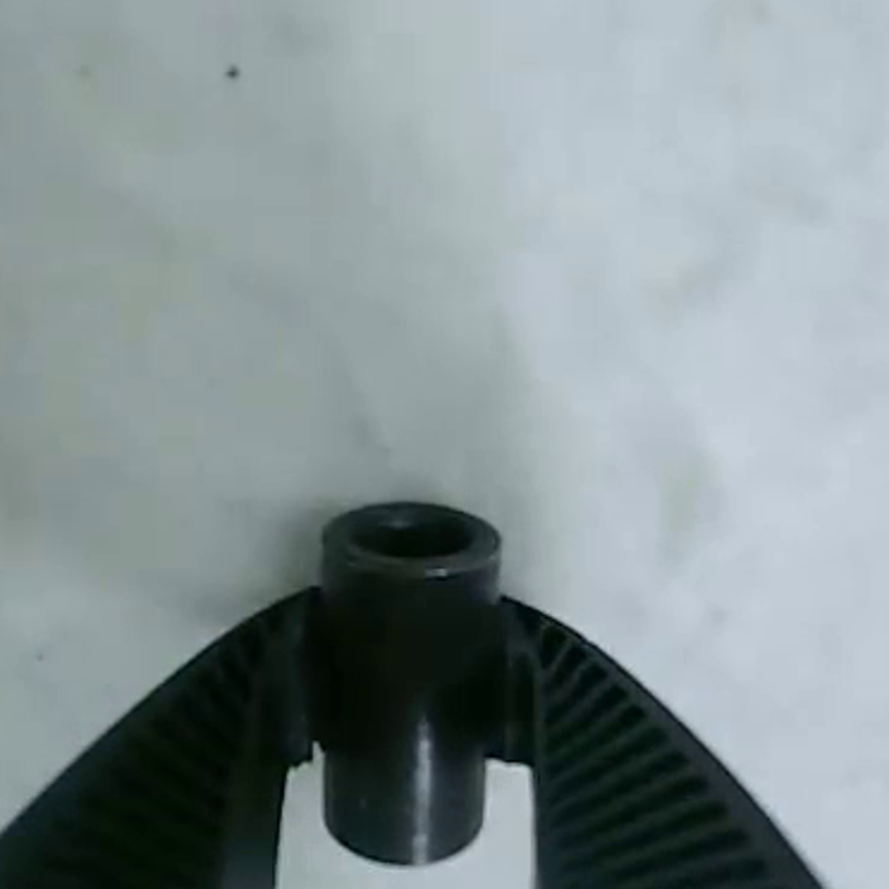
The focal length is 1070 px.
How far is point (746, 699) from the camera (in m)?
0.145
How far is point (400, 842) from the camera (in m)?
0.125
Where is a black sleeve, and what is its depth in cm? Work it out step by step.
Pixel: (412, 682)
Edges: (406, 503), (406, 863)
Size in pixels = 863 - 503 = 360 px
True size ≈ 4.2 cm
Distance = focal length × true size / size in pixels = 1070 × 4.2 / 360 = 12.5 cm
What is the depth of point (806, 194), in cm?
11.4
